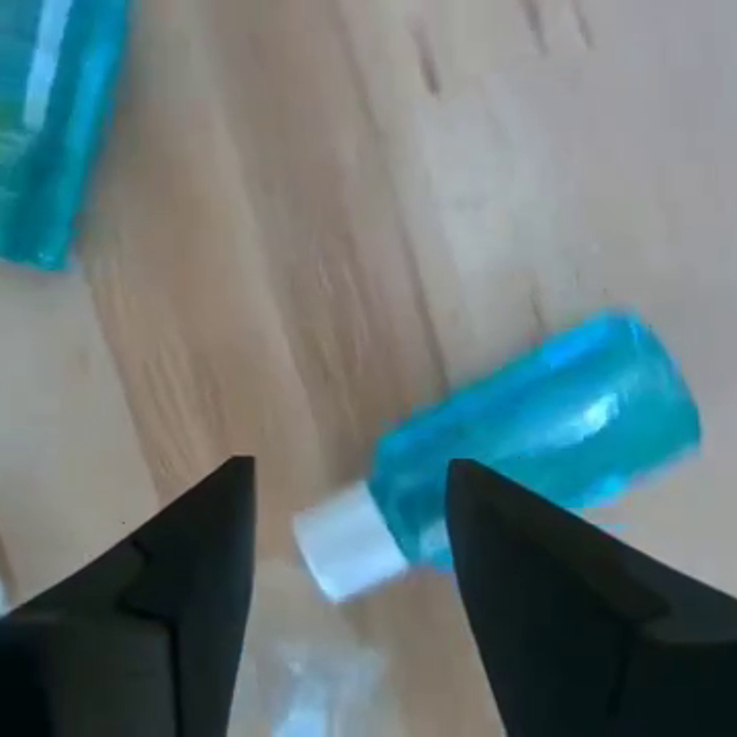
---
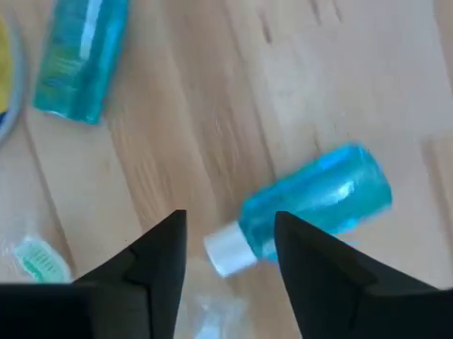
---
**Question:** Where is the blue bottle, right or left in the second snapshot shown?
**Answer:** Right

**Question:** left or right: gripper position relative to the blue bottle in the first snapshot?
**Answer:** Left

